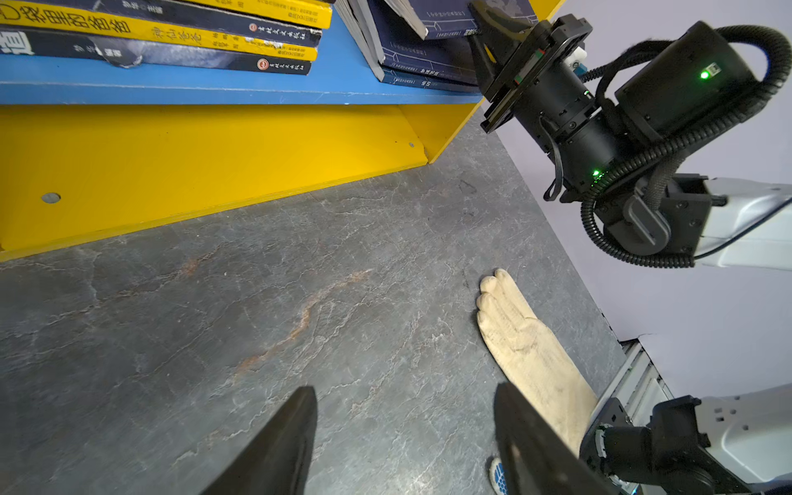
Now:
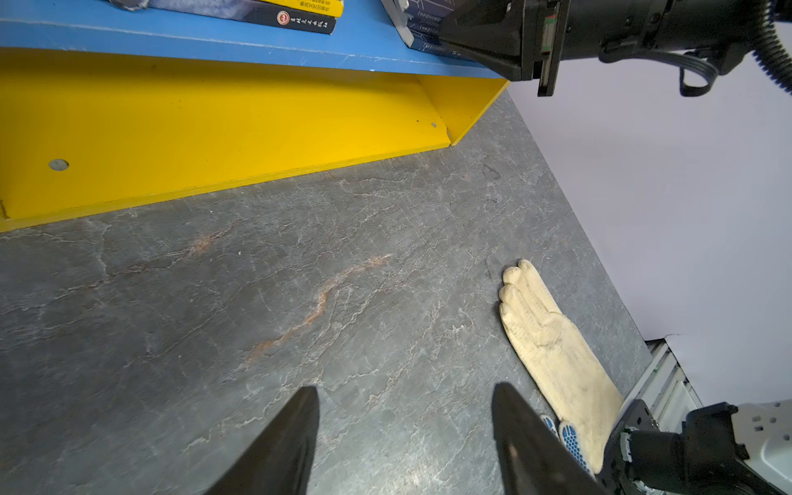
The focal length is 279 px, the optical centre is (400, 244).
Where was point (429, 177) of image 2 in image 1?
[407, 194]
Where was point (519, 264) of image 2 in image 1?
[495, 273]
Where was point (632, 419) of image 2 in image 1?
[607, 416]
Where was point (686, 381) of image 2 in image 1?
[659, 379]
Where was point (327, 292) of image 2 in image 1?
[310, 308]
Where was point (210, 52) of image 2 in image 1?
[197, 98]
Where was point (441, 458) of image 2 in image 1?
[422, 461]
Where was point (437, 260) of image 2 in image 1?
[416, 272]
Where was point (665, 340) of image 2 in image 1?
[638, 340]
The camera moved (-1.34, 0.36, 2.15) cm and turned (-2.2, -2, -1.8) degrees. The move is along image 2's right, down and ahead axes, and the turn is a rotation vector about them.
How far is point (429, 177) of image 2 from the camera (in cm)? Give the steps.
Match in image 1: (407, 194)
Lens distortion: small
With the camera's turn undone = (407, 194) rotated by (2.2, 2, 1.8) degrees = (419, 183)
Disparity in x = 419 - 429 = -10 px
Pixels from centre = 419 - 400 = 19 px
Depth = (focal length * move right - pixels from centre * move ahead) / disparity = (279 * (-1.34) - 19 * 2.15) / (-10) = (-373.86 - 40.85) / (-10) = -414.71 / (-10) = 41.5 cm
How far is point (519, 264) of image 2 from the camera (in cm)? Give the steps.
Match in image 1: (495, 273)
Lens distortion: small
With the camera's turn undone = (495, 273) rotated by (2.2, 2, 1.8) degrees = (505, 266)
Disparity in x = 505 - 519 = -14 px
Pixels from centre = 505 - 400 = 105 px
Depth = (focal length * move right - pixels from centre * move ahead) / disparity = (279 * (-1.34) - 105 * 2.15) / (-14) = (-373.86 - 225.75) / (-14) = -599.61 / (-14) = 42.8 cm
